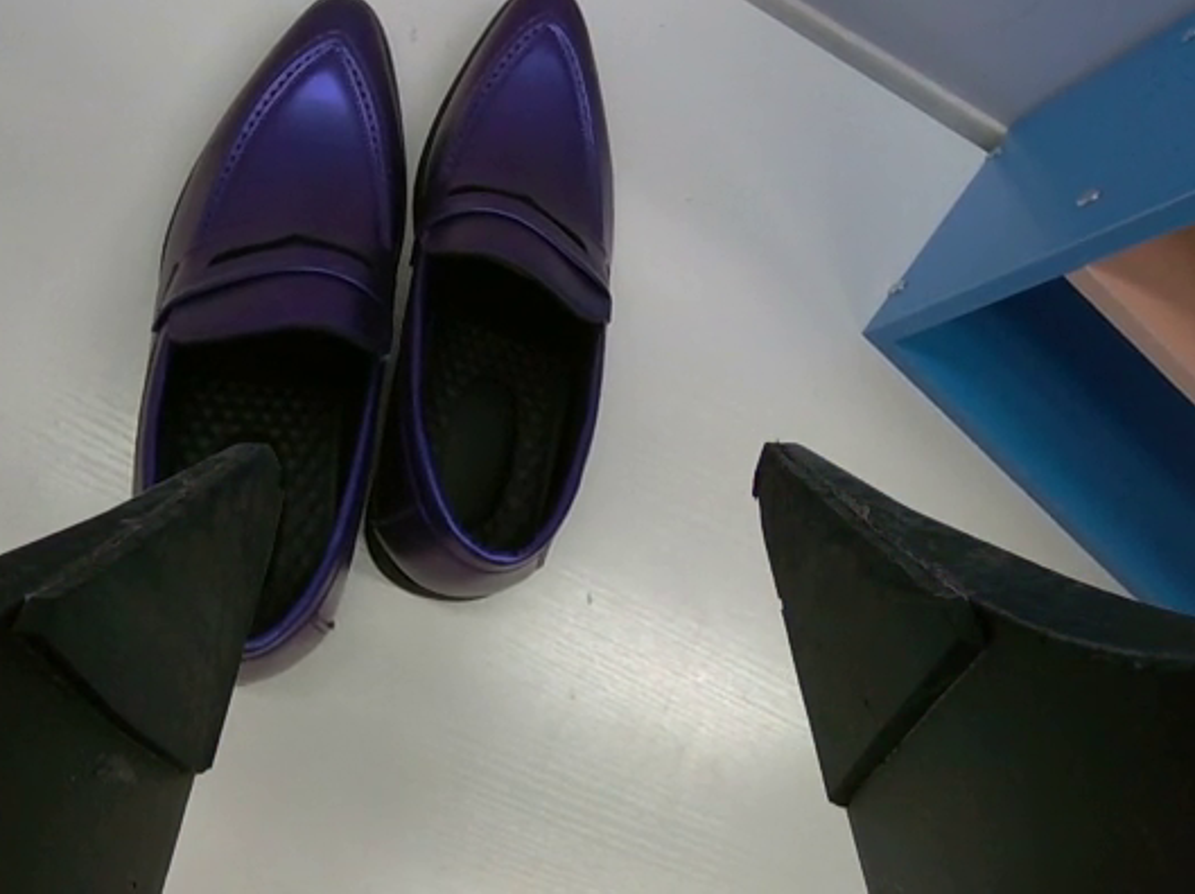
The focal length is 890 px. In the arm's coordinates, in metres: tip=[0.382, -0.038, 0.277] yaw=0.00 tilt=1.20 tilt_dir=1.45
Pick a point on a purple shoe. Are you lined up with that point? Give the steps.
Purple shoe: at (285, 233)
Spot straight below the gripper: (362, 566)
Gap right in the picture ≈ -0.044 m
Gap up in the picture ≈ 0.119 m
Picture right, in the arm's axes = (cos(yaw), sin(yaw)) = (cos(0.00), sin(0.00)) = (1.000, 0.000)
Picture up, in the arm's axes = (-sin(yaw), cos(yaw)) = (0.000, 1.000)
Move = gap right * picture right + gap up * picture up = -0.044 * (1.000, 0.000) + 0.119 * (0.000, 1.000) = (-0.044, 0.119) m
Goal = tip + move = (0.382, -0.038) + (-0.044, 0.119) = (0.338, 0.081) m
Distance to move = sqrt((-0.044)^2 + 0.119^2) = 0.127 m
Lined up (within 0.02 m)? 0.127 >= 0.02, so no
